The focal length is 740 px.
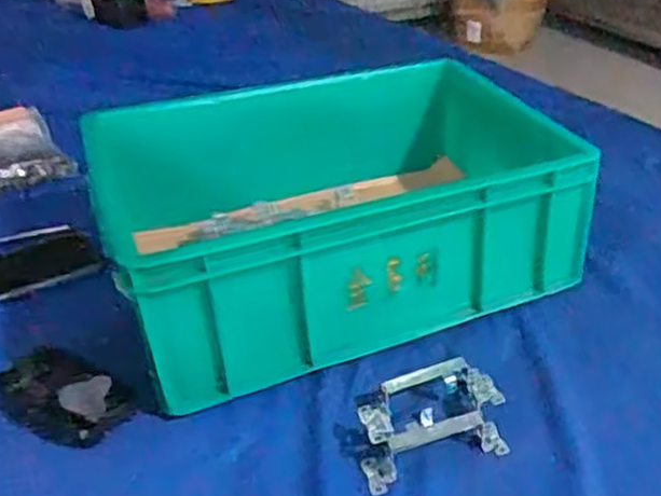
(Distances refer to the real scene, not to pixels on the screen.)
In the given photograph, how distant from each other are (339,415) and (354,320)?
84 mm

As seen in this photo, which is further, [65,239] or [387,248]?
[65,239]

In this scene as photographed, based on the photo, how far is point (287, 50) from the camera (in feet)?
5.948

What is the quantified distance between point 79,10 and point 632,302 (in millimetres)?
1412

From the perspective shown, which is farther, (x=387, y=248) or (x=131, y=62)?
(x=131, y=62)

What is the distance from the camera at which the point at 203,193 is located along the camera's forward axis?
951 mm

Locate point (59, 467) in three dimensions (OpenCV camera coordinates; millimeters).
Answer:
(-194, 162, 605)

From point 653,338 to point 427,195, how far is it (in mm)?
251

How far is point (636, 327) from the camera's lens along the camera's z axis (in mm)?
643

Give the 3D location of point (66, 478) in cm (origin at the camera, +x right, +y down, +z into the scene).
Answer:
(-18.8, 16.9, 59.9)

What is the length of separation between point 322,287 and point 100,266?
27.6cm

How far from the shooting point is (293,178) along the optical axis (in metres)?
0.960

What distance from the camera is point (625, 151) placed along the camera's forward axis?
959 mm

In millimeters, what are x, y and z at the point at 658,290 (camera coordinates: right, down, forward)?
(328, 44, 699)

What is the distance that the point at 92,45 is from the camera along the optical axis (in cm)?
177.2

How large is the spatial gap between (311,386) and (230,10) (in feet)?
4.396

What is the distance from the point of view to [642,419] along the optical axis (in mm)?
562

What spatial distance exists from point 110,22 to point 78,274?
108.0cm

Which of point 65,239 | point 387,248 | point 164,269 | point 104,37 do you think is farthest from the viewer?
point 104,37

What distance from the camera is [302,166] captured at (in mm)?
946

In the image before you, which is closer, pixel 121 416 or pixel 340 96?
pixel 121 416

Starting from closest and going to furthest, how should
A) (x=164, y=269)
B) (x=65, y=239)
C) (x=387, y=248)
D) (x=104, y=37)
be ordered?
(x=164, y=269) → (x=387, y=248) → (x=65, y=239) → (x=104, y=37)

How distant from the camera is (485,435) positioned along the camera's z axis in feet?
1.843
